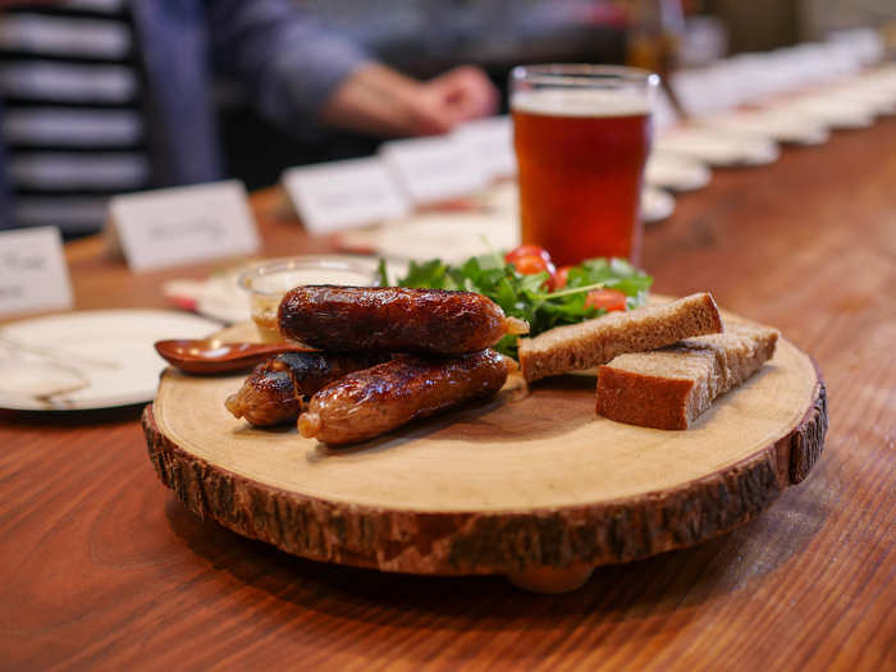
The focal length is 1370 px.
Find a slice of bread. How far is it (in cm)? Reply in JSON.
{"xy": [617, 337], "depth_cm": 64.6}
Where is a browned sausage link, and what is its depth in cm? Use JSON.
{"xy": [392, 319], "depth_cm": 60.3}
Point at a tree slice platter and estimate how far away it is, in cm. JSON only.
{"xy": [492, 474], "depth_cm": 56.1}
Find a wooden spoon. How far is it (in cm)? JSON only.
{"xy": [220, 353], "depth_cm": 67.7}
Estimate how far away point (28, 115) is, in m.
1.363
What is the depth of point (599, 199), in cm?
85.2
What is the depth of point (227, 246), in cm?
103.0
